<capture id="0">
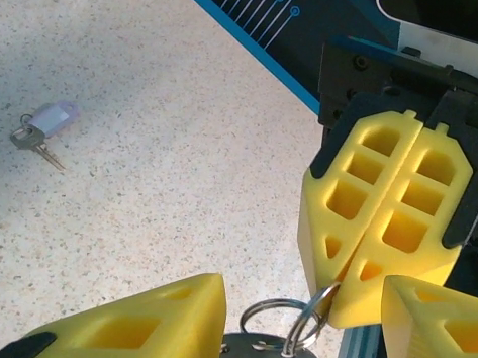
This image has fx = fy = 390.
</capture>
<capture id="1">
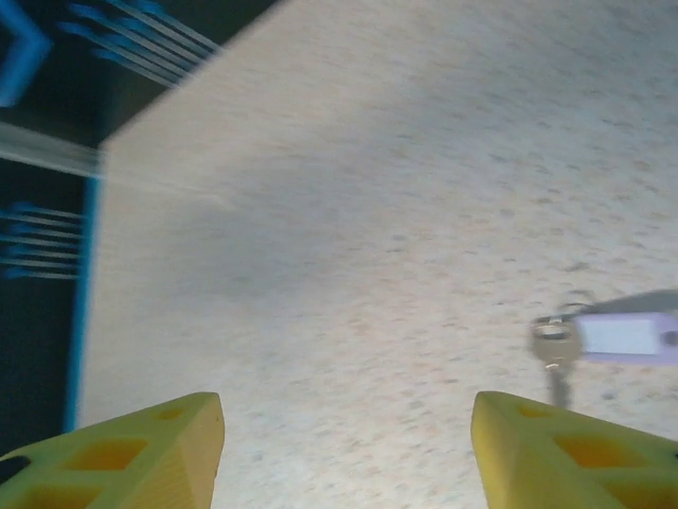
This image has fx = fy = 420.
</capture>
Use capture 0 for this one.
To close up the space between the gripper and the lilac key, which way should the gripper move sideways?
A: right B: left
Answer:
B
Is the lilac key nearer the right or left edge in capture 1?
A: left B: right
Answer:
B
